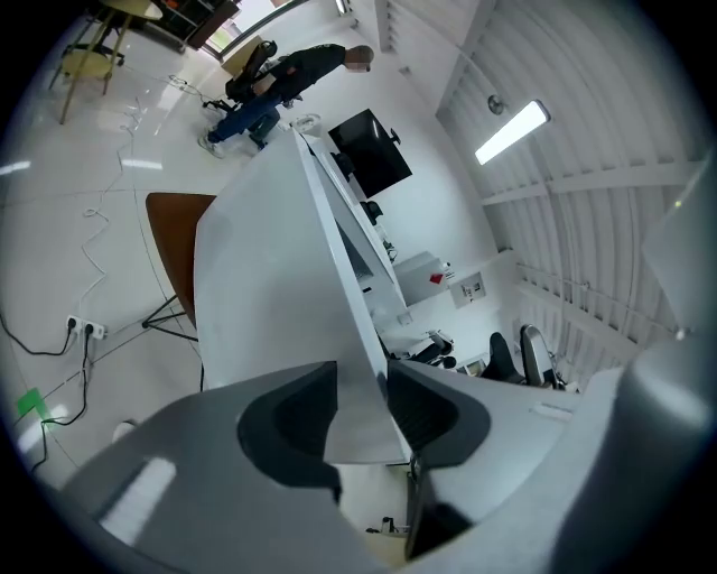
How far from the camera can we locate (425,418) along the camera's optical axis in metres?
0.06

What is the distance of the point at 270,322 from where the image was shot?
110 millimetres

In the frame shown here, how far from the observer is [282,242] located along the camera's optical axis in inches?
4.50

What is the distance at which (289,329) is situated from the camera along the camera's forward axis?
0.348ft

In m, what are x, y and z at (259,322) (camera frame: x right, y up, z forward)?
(-0.075, -0.032, 0.112)

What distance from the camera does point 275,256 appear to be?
11.4 cm

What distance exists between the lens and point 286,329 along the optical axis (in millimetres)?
106

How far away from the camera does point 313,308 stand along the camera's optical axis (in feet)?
0.34

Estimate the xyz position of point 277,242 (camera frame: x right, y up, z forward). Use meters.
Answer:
(-0.061, 0.026, 0.115)

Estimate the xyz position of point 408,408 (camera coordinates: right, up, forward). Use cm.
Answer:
(2.4, -6.6, 7.1)

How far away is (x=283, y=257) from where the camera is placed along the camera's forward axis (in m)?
0.11

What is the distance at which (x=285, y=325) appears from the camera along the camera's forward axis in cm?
10.7
